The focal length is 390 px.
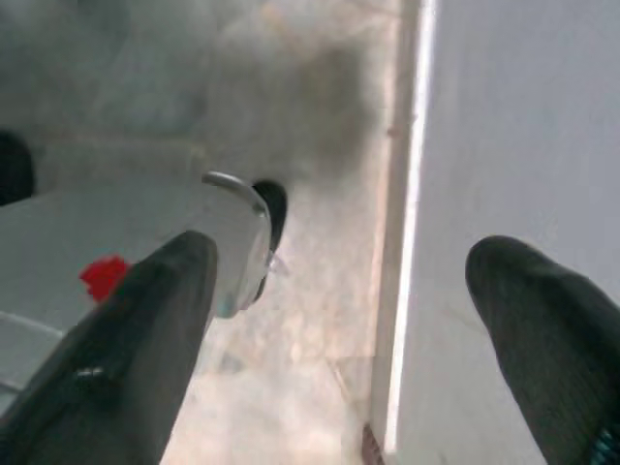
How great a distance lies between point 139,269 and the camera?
77 mm

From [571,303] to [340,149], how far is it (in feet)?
1.81

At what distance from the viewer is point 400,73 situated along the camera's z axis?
1.934 feet

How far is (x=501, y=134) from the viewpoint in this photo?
365 mm

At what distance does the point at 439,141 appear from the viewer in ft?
1.61

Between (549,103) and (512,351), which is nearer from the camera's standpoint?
(512,351)

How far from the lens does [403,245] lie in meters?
0.55

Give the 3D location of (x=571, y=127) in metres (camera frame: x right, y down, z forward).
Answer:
(0.189, -0.073, 0.283)

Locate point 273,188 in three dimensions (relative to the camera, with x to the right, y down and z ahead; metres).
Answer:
(-0.055, -0.060, 0.593)

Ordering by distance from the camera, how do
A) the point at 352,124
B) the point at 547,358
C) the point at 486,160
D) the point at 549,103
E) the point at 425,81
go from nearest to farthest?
the point at 547,358 → the point at 549,103 → the point at 486,160 → the point at 425,81 → the point at 352,124

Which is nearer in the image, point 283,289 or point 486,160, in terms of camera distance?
point 486,160

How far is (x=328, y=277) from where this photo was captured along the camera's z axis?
0.63 m

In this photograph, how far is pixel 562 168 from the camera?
29.1cm

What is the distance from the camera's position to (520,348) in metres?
0.08

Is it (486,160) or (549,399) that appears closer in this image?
(549,399)

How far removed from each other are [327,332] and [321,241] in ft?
0.50

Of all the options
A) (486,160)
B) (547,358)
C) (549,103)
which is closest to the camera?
(547,358)

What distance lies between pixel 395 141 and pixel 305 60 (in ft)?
0.60

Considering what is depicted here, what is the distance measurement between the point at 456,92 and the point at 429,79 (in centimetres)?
7.7

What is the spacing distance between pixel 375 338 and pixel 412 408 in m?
0.12

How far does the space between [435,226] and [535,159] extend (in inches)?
7.51

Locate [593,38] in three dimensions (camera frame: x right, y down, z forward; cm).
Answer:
(19.2, -12.9, 26.6)

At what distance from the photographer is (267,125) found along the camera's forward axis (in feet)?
1.93
